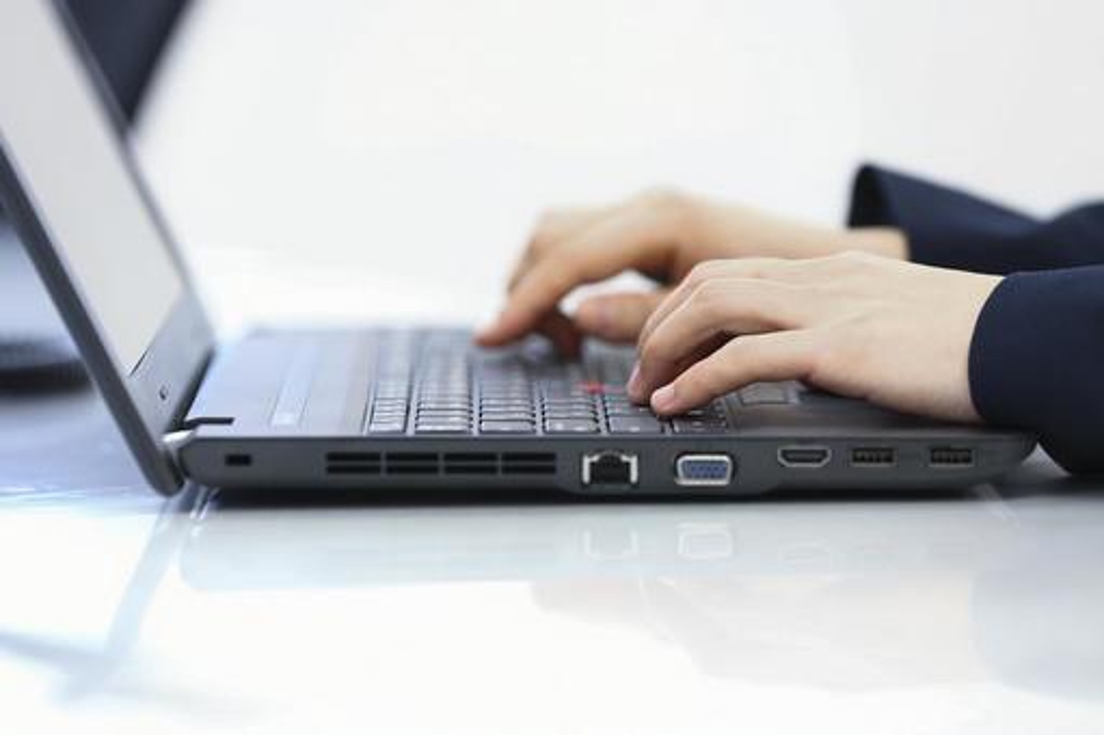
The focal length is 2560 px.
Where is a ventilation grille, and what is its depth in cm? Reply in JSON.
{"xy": [441, 463], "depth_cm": 72.9}
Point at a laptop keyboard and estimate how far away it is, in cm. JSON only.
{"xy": [513, 394], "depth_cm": 77.6}
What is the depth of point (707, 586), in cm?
67.9
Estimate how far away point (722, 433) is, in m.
0.733
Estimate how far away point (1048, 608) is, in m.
0.665
